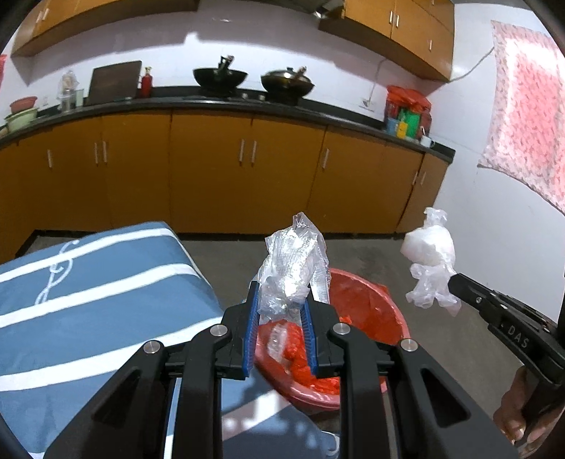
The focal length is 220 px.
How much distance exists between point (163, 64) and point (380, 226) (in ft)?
6.322

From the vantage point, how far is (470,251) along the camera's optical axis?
1.214 m

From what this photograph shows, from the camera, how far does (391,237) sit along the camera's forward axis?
1.680 meters

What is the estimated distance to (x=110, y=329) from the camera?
0.220 m

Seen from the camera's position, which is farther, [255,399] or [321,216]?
[321,216]

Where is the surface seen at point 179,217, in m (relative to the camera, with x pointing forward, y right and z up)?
(1.107, -0.550, 0.068)

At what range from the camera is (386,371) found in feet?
0.203

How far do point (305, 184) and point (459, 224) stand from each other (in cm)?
125.7

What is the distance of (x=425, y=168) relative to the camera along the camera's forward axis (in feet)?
4.308

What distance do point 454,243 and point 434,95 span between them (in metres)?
1.314

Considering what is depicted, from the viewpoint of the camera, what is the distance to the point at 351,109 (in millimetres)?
1542

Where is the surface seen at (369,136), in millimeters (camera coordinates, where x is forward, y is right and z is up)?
(1117, 495, 528)

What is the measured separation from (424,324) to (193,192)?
1.400m

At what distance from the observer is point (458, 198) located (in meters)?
1.314

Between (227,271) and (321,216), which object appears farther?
(321,216)

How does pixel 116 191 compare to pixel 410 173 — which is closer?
pixel 116 191

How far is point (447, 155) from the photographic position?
1355mm

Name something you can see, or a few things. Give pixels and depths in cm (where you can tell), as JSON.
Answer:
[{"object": "red bin", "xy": [376, 311], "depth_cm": 39.8}, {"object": "crumpled clear plastic wrapper", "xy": [291, 271]}]
